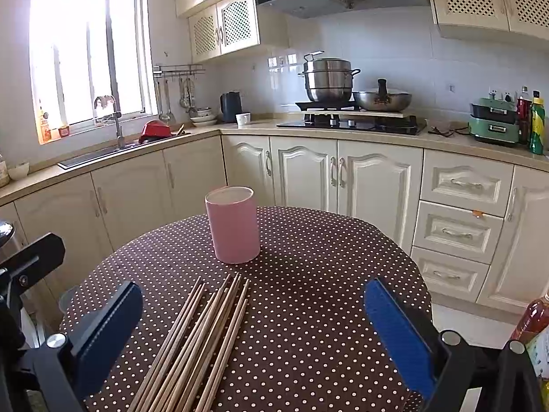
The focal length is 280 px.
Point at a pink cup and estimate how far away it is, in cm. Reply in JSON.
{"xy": [231, 205], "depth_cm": 41.4}
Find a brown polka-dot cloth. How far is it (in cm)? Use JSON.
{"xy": [313, 390], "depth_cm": 22.0}
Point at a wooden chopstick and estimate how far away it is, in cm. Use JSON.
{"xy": [191, 296], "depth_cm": 38.1}
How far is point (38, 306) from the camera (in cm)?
102.4
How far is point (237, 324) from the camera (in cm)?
31.9
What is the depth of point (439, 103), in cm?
123.2
